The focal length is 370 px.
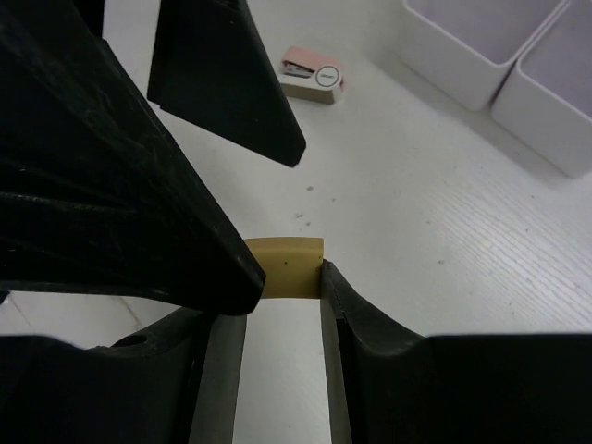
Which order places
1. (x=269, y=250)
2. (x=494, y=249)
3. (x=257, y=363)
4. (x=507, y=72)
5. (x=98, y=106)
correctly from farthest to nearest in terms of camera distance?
(x=257, y=363) → (x=494, y=249) → (x=507, y=72) → (x=269, y=250) → (x=98, y=106)

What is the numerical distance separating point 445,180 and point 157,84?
0.241 m

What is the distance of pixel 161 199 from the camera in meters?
0.072

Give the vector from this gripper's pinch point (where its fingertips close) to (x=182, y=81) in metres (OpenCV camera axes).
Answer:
(-0.045, -0.082, 0.011)

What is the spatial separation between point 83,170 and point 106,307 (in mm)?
346

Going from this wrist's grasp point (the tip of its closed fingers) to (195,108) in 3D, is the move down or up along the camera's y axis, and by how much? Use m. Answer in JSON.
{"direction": "up", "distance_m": 0.072}

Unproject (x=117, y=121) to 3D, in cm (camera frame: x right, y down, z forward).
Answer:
(-3.1, -1.7, 6.2)

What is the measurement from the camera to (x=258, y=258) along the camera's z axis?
0.138 metres

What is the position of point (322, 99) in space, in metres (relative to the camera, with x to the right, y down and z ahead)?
(0.023, -0.117, 0.340)

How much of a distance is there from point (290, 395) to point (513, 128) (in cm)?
28.9

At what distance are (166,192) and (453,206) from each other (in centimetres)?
28.3

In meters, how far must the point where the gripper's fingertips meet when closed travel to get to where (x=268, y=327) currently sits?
0.189

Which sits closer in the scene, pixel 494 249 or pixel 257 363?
pixel 494 249

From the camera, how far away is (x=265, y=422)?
31.0 cm

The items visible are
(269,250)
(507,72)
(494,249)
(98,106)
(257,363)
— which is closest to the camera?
(98,106)

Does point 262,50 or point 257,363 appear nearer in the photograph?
point 262,50

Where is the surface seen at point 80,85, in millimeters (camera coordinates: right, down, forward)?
(-34, -22, 56)

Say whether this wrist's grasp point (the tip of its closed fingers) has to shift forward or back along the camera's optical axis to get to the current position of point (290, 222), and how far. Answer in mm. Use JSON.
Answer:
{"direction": "forward", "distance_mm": 186}

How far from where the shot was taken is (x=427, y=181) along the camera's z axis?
0.314 meters

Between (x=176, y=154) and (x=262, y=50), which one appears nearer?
(x=176, y=154)

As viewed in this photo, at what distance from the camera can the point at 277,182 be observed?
344mm

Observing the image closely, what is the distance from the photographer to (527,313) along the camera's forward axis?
0.281 m

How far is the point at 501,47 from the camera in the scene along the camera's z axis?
0.967ft

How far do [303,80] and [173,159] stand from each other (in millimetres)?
285

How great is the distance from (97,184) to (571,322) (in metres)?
0.330

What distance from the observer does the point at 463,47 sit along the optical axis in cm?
25.7

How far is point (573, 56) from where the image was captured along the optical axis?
258 mm
